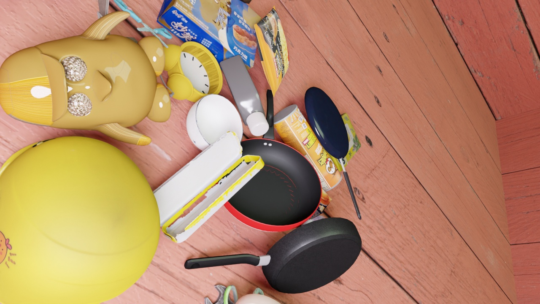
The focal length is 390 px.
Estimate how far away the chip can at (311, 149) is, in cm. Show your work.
Edges: (281, 110), (333, 188)
Actual span across the view ~ 22.7 cm
Span in the image = sqrt((333 - 281)**2 + (188 - 110)**2) = 94 px
Depth = focal length * actual span / span in the image = 390 * 22.7 / 94 = 94.2 cm
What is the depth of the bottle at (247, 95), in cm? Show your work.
Edges: (230, 57), (262, 135)
Actual span across the view ~ 16.7 cm
Span in the image = sqrt((262 - 230)**2 + (135 - 57)**2) = 84 px
Depth = focal length * actual span / span in the image = 390 * 16.7 / 84 = 77.5 cm
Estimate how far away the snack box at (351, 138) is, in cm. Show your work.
Edges: (351, 122), (338, 170)
Actual span across the view ~ 14.1 cm
Span in the image = sqrt((351 - 338)**2 + (170 - 122)**2) = 50 px
Depth = focal length * actual span / span in the image = 390 * 14.1 / 50 = 110.0 cm
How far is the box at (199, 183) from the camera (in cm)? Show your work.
Edges: (168, 237), (256, 156)
Actual span across the view ~ 20.0 cm
Span in the image = sqrt((256 - 168)**2 + (237 - 156)**2) = 120 px
Depth = focal length * actual span / span in the image = 390 * 20.0 / 120 = 65.0 cm
